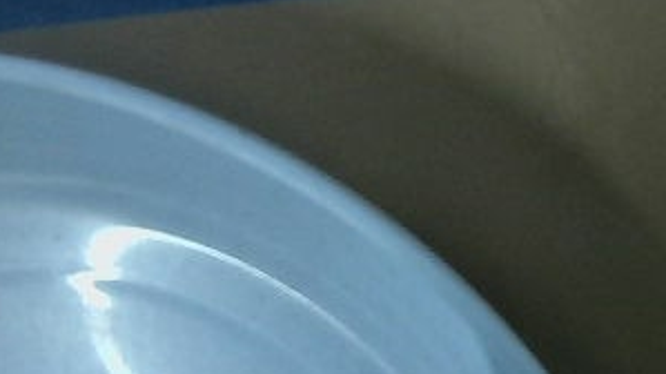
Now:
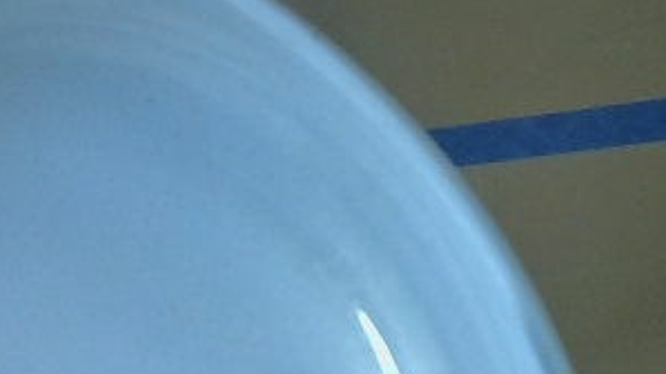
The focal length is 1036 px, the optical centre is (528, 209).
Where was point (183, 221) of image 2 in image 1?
out of view
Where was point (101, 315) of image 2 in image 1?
out of view
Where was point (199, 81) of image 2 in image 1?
out of view
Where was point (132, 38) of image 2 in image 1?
out of view
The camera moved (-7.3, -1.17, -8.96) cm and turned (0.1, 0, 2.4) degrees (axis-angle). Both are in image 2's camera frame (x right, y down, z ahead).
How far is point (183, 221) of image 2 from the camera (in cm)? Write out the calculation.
Same point in image 1: out of view, so can't triangulate
Depth by eye: about 19.7 cm
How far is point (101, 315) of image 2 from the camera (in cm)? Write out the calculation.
Same point in image 1: out of view, so can't triangulate
Depth by eye: about 20.8 cm
